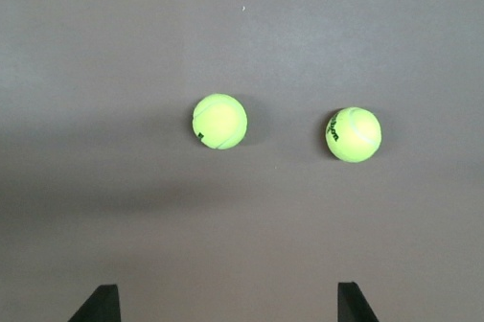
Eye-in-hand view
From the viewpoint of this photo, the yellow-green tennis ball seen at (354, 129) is 43.6 cm away.
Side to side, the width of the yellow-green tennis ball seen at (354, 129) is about 6.4 cm.
